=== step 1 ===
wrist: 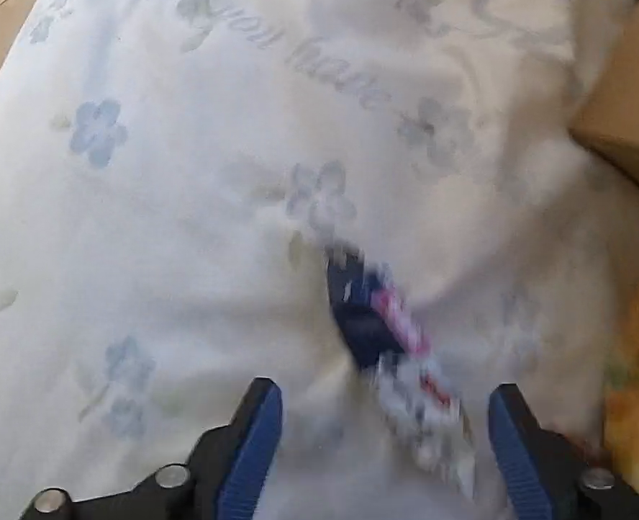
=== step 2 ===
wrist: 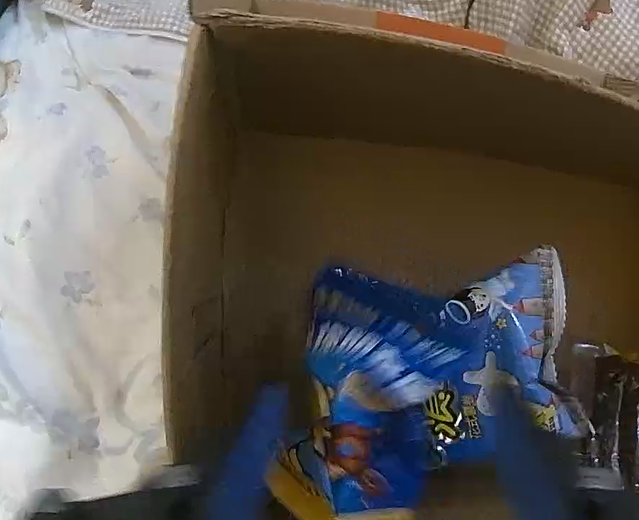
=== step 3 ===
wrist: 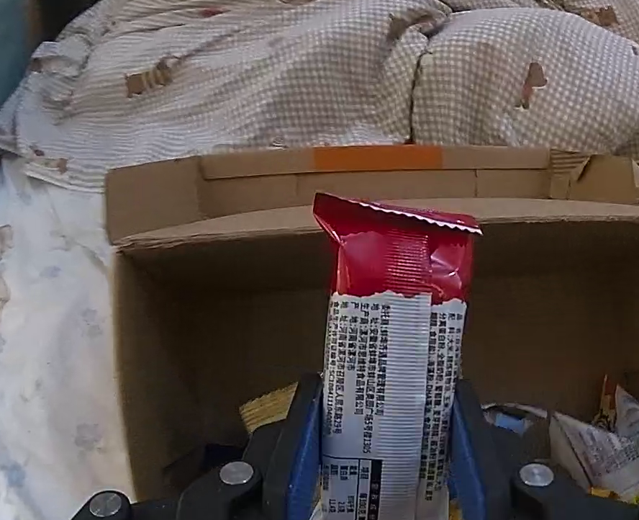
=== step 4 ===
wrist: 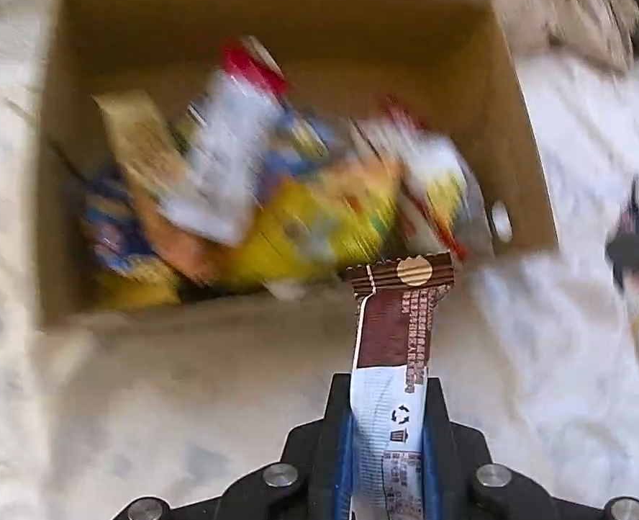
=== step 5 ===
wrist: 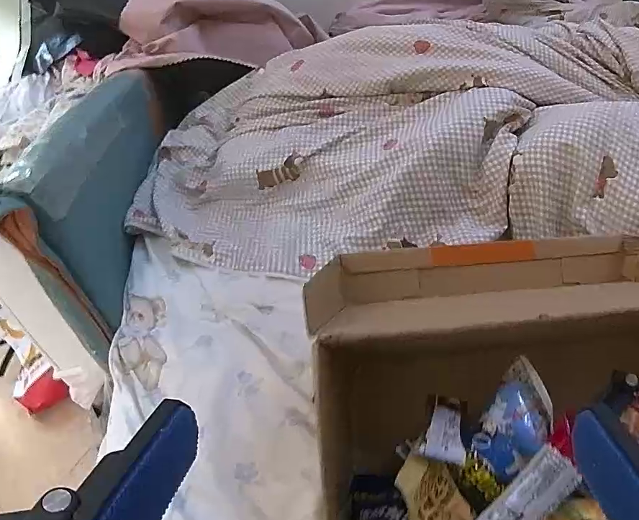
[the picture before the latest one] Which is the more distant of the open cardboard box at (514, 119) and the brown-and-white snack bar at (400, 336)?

open cardboard box

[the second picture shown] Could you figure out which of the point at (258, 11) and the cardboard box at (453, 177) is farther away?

point at (258, 11)

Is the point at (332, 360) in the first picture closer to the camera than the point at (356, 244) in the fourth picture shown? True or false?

true

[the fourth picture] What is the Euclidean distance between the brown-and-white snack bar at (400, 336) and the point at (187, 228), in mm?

144

